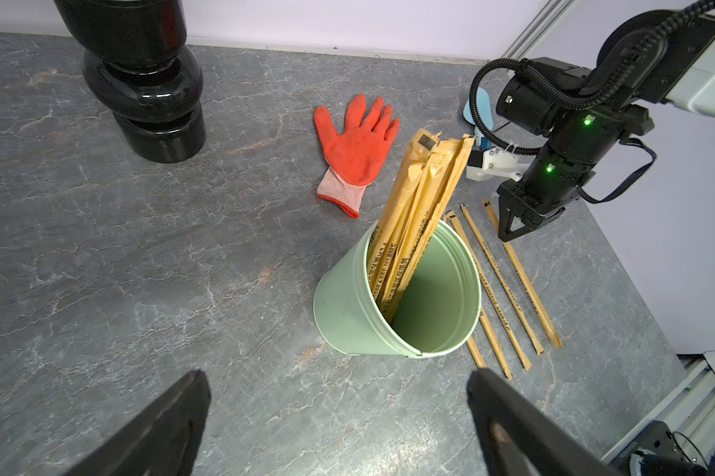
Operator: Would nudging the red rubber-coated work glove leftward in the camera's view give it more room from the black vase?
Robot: No.
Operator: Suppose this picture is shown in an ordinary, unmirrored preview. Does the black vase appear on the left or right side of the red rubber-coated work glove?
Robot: Left.
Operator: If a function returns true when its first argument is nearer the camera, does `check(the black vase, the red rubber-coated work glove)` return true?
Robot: Yes.
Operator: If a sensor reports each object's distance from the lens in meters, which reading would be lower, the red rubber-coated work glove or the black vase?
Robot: The black vase.
